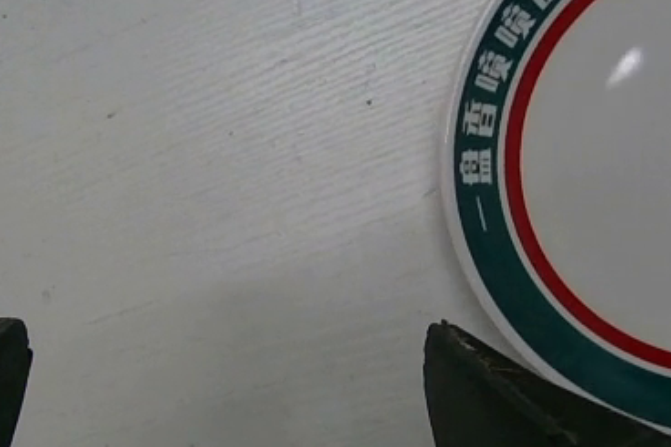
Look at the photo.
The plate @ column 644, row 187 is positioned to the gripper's right.
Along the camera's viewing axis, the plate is 23.0 cm out.
